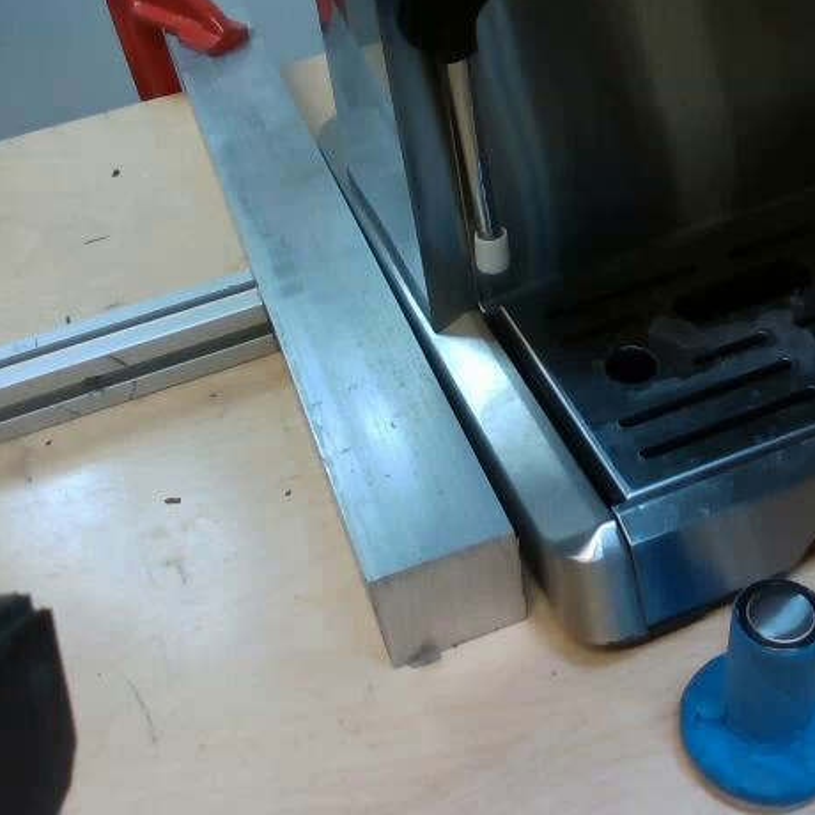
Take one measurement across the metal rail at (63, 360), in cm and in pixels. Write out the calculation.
Actual size: about 3.9 cm
Edges: (54, 332), (81, 414)
Size in pixels = sqrt((81 - 54)^2 + (414 - 332)^2) = 86 px
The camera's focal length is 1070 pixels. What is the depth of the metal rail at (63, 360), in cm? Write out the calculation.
Depth = focal length * actual size / size in pixels = 1070 * 3.9 / 86 = 48.5 cm
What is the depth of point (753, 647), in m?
0.288
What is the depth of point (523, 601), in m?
0.372
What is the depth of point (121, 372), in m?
0.481
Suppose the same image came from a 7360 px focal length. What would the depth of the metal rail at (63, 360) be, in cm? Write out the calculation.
Depth = focal length * actual size / size in pixels = 7360 * 3.9 / 86 = 333.8 cm
